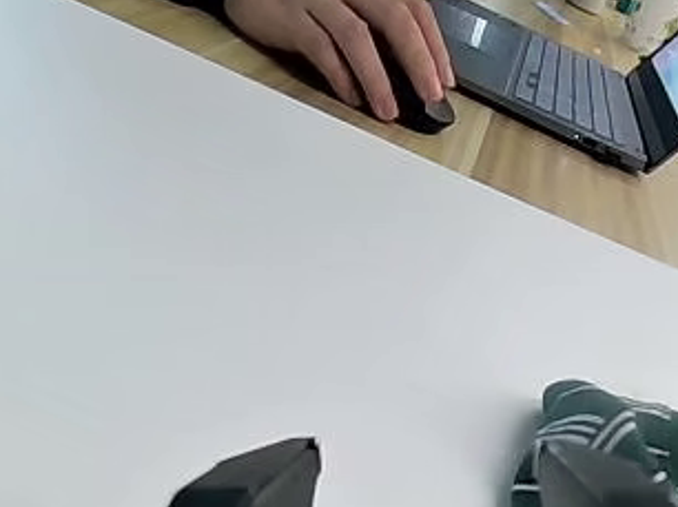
distance camera to the spot at x=399, y=45 (cm):
46.3
the spot at x=364, y=12 depth value (cm):
47.2
deeper object, the spot at x=439, y=60 vs the spot at x=559, y=91:
spot at x=559, y=91
